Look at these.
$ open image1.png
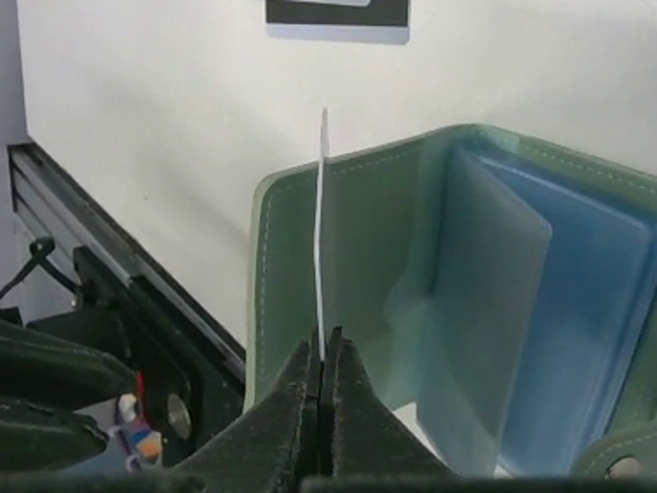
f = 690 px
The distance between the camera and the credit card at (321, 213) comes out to 180mm.
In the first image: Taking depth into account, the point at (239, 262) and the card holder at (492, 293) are 175mm apart.
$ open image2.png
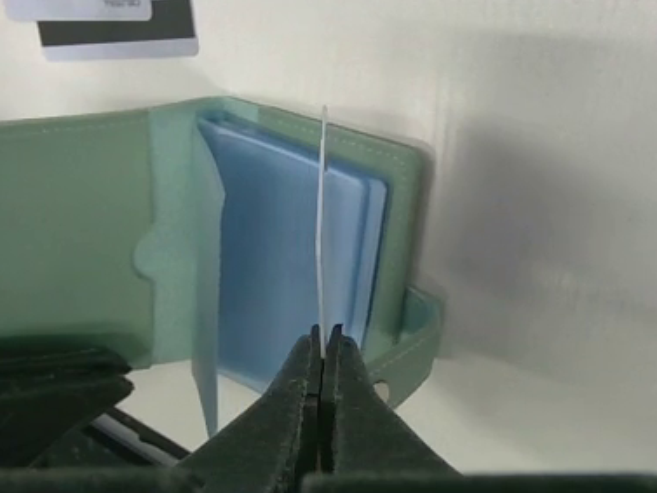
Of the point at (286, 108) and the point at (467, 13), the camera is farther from the point at (286, 108).
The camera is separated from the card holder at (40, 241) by 212mm.
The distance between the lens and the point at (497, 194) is 178mm.
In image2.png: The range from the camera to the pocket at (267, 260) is 215mm.
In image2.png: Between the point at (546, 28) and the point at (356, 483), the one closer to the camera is the point at (356, 483).
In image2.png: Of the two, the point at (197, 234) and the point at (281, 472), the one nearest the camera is the point at (281, 472).
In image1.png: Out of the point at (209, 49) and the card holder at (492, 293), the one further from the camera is the point at (209, 49).
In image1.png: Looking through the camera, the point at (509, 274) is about 187mm away.
